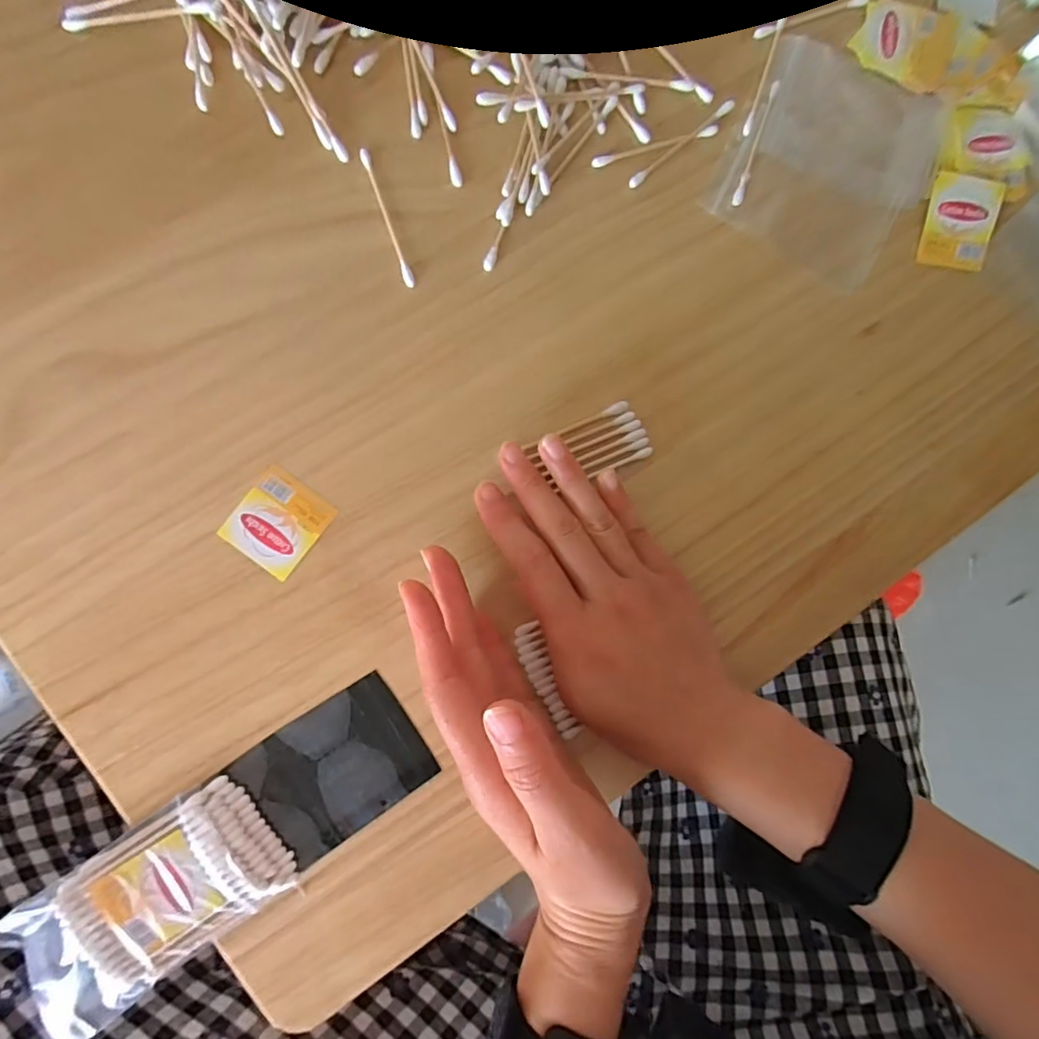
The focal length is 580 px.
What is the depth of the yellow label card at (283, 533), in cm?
27.7
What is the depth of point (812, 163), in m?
0.316
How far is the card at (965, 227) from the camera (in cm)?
32.4
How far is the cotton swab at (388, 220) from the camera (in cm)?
28.5
